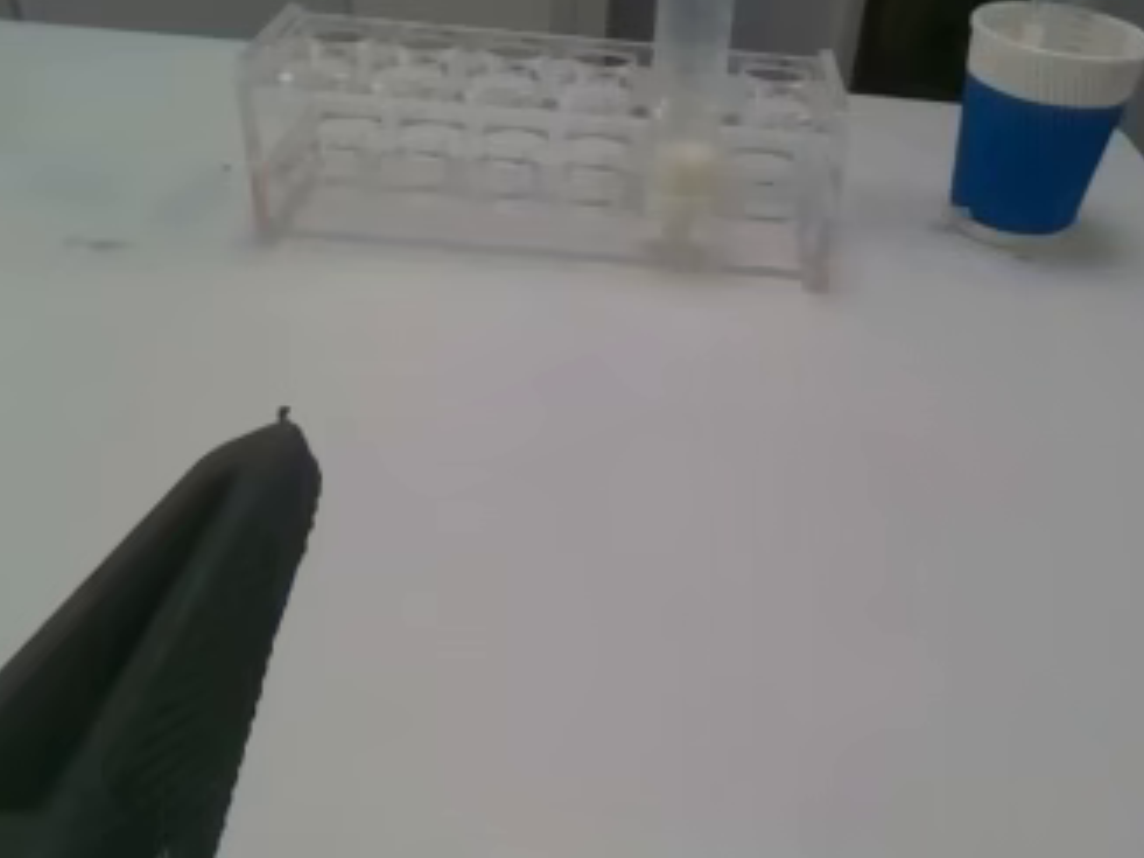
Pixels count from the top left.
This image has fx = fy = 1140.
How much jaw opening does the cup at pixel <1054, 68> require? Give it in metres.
0.061 m
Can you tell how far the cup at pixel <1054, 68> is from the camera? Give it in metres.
0.461 m
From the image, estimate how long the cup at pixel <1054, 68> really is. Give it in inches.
3.8 in
